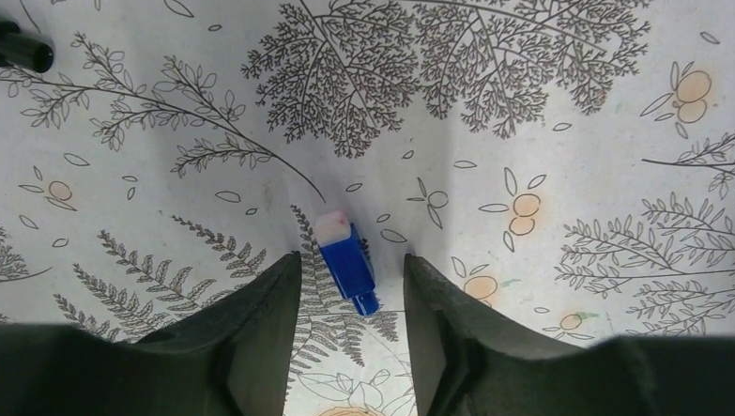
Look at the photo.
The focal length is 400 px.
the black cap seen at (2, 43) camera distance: 4.3 inches
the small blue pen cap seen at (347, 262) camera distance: 5.7 inches
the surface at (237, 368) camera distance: 2.8 inches
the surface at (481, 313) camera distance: 3.6 inches
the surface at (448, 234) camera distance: 5.8 inches
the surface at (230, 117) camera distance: 5.0 inches
